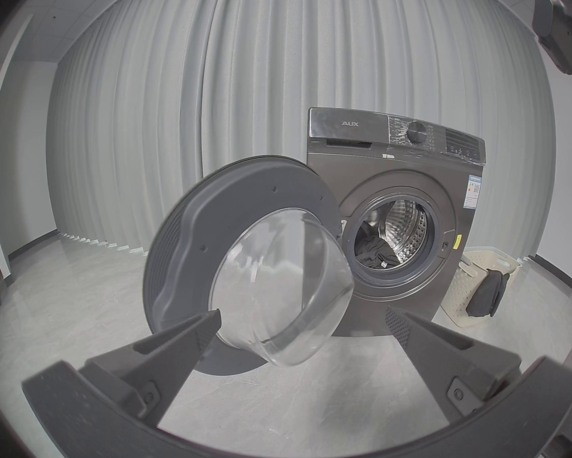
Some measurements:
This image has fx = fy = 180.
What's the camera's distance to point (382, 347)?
59.7 cm
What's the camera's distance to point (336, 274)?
31.4 cm
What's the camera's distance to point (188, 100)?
84.6 cm
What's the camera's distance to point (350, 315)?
61.0 cm
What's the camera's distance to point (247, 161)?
23.4 cm
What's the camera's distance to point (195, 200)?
19.7 cm
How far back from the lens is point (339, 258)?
33.0 cm
